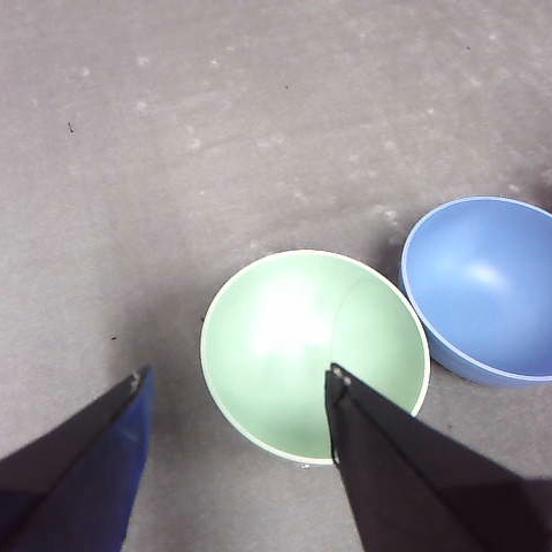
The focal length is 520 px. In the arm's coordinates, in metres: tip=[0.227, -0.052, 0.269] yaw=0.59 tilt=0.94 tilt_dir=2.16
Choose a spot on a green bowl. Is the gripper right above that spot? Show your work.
Green bowl: at (296, 313)
Going straight down, the gripper lands at: (243, 532)
Error right in the image ≈ 0.043 m
Error up in the image ≈ 0.153 m
Image right, in the arm's axes = (cos(yaw), sin(yaw)) = (cos(0.59), sin(0.59)) = (0.831, 0.556)
Image up, in the arm's axes = (-sin(yaw), cos(yaw)) = (-0.556, 0.831)
Move = error right * image right + error up * image up = 0.043 * (0.831, 0.556) + 0.153 * (-0.556, 0.831) = (-0.049, 0.151) m
Goal = tip + move = (0.227, -0.052) + (-0.049, 0.151) = (0.178, 0.099) m
Distance to move = sqrt((-0.049)^2 + 0.151^2) = 0.159 m
Lined up (within 0.02 m)? 0.159 >= 0.02, so no
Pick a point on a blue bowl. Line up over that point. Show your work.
Blue bowl: at (500, 278)
Going straight down, the gripper lands at: (243, 532)
Error right in the image ≈ 0.215 m
Error up in the image ≈ 0.187 m
Image right, in the arm's axes = (cos(yaw), sin(yaw)) = (cos(0.59), sin(0.59)) = (0.831, 0.556)
Image up, in the arm's axes = (-sin(yaw), cos(yaw)) = (-0.556, 0.831)
Move = error right * image right + error up * image up = 0.215 * (0.831, 0.556) + 0.187 * (-0.556, 0.831) = (0.075, 0.275) m
Goal = tip + move = (0.227, -0.052) + (0.075, 0.275) = (0.302, 0.223) m
Distance to move = sqrt(0.075^2 + 0.275^2) = 0.285 m
Already lined up (within 0.02 m)? 0.285 >= 0.02, so no
